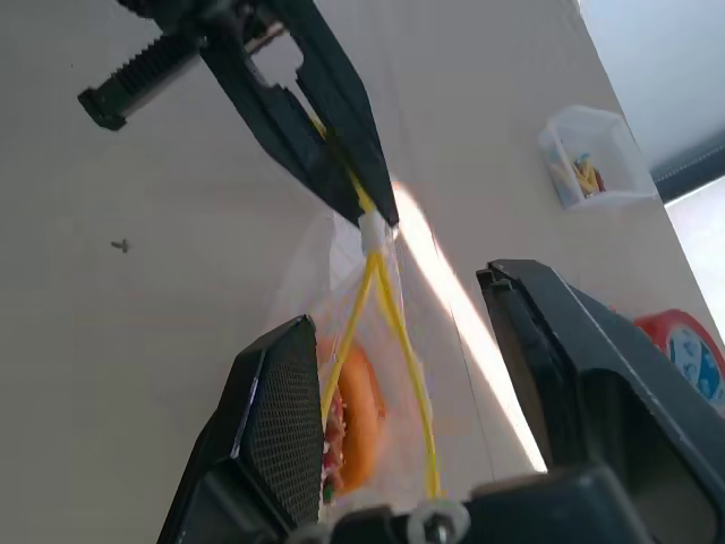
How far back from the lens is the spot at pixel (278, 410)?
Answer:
7.5 cm, roughly.
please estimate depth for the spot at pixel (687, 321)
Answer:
41.6 cm from the camera.
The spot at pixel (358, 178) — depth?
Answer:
I'd say 13.7 cm.
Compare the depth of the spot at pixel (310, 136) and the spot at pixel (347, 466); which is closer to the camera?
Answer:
The spot at pixel (310, 136), I think.
